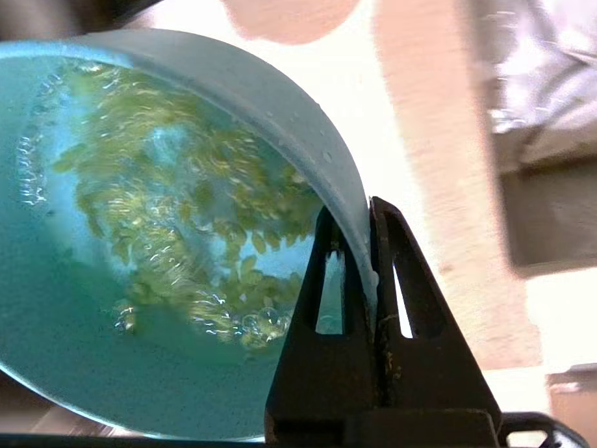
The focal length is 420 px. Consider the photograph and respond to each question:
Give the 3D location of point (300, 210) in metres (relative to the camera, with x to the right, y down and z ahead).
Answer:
(0.001, -0.004, 0.137)

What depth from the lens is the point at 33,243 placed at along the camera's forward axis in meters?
0.15

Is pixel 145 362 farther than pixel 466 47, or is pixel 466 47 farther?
pixel 466 47

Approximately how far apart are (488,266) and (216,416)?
0.855 feet

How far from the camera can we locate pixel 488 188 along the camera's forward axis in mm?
304

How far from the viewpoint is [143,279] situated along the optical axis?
0.523ft

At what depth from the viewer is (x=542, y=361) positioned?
0.38 metres

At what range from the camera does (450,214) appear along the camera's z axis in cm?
31.6

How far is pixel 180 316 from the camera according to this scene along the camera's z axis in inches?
6.22

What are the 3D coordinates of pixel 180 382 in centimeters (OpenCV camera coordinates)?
(-4.2, 5.7, 15.2)

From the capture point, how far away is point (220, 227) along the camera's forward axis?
0.14 meters

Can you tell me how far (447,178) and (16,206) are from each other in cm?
26.4

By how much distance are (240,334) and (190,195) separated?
53 millimetres

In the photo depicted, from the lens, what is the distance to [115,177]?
5.68 inches

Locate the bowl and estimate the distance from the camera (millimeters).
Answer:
(99,251), 158 millimeters

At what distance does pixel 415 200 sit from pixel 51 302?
249mm

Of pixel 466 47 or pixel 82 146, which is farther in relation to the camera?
pixel 466 47

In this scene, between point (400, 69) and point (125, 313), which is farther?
point (400, 69)
